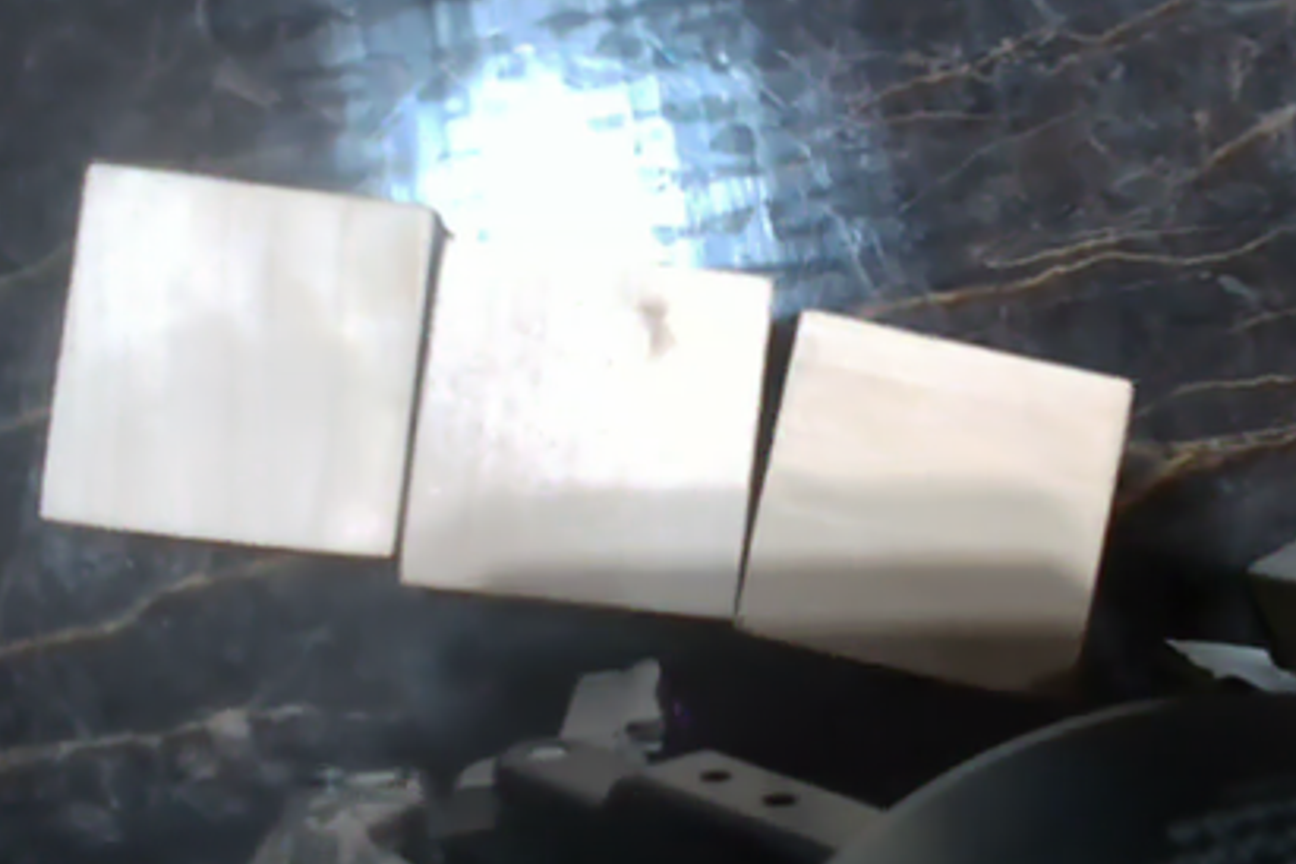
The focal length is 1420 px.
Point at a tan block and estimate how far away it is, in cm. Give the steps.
Position in the image: (588, 417)
Edge pixels: (421, 412), (750, 450)
Span in the image = sqrt((750 - 421)^2 + (450 - 412)^2) = 331 px
Actual span ≈ 4.7 cm
Depth = focal length * actual span / span in the image = 1420 * 4.7 / 331 = 20.2 cm
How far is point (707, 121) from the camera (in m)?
0.257
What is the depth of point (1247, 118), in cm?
26.4
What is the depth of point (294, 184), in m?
0.251
